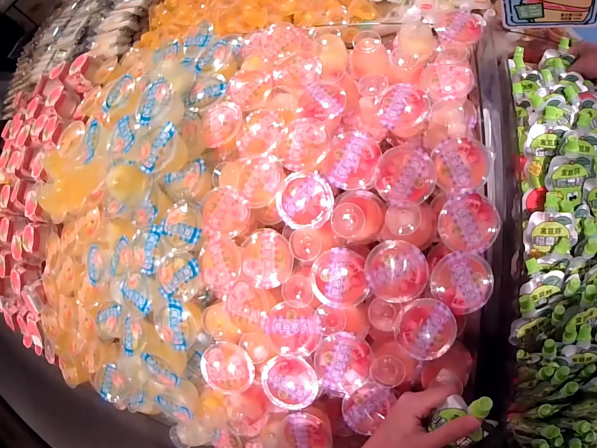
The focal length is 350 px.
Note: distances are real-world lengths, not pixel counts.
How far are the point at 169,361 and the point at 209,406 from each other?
9.7 centimetres

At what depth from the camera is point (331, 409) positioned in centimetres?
47.0

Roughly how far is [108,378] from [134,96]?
1.586ft

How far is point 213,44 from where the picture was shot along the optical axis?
52.5 cm

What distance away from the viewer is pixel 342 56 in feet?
1.587

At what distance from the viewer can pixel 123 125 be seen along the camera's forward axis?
0.466 m

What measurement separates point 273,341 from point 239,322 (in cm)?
5.5

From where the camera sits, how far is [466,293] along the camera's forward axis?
354 millimetres

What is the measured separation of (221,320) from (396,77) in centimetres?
43.2

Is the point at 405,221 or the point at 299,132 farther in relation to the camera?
the point at 299,132

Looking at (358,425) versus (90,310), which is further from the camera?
(90,310)

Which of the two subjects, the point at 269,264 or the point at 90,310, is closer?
the point at 269,264

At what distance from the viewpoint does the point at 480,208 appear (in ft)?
1.174

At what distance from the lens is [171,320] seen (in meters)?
0.458

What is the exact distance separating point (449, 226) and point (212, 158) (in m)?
0.386

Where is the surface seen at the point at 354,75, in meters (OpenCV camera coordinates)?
(0.084, -0.241, 0.517)

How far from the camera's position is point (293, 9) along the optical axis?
23.25 inches

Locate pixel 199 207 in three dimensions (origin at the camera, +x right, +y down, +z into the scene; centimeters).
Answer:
(-14.2, -2.3, 47.5)

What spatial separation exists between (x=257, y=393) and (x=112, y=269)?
30.3 centimetres

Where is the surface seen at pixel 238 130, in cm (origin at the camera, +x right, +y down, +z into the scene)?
(-8.8, -13.1, 47.5)

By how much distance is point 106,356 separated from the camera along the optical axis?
548 mm
